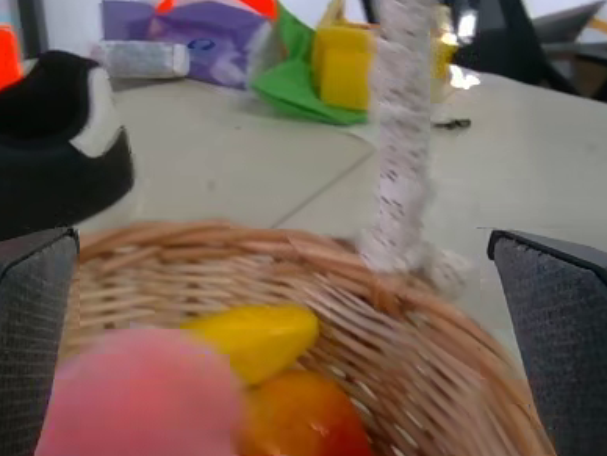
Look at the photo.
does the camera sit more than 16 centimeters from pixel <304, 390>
yes
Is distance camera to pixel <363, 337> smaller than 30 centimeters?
yes
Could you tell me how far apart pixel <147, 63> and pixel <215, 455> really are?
50.1 centimeters
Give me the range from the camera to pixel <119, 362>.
17.1 centimeters
